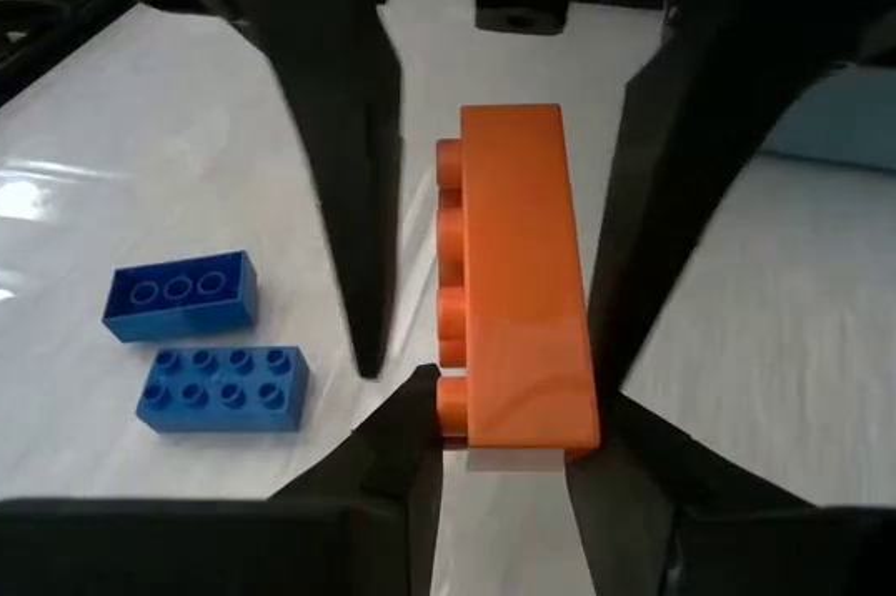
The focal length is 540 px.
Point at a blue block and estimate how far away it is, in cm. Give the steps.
Location: (175, 298)
Endpoints: (174, 262), (185, 334)
Size in pixels = sqrt((185 - 174)^2 + (334 - 262)^2) = 73 px
Physical size ≈ 3.7 cm
Distance = focal length * physical size / size in pixels = 540 * 3.7 / 73 = 27.4 cm
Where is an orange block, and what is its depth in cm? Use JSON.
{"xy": [513, 327], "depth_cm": 8.5}
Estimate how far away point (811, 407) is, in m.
0.231
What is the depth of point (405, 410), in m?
0.085
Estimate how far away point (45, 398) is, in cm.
24.9
